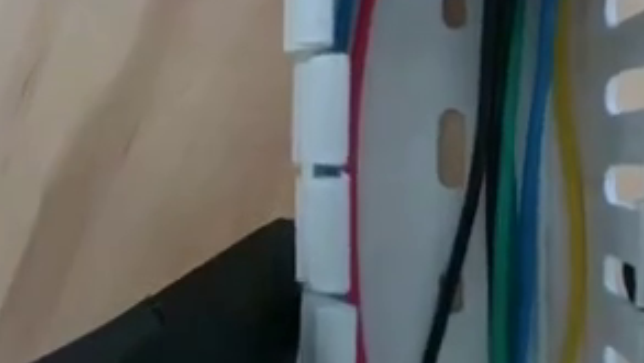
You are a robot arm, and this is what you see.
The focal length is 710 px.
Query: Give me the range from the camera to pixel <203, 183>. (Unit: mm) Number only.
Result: 126
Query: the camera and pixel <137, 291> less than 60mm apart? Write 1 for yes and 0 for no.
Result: 0
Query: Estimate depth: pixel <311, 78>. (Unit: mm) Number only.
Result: 80
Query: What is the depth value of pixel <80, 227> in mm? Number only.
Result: 127
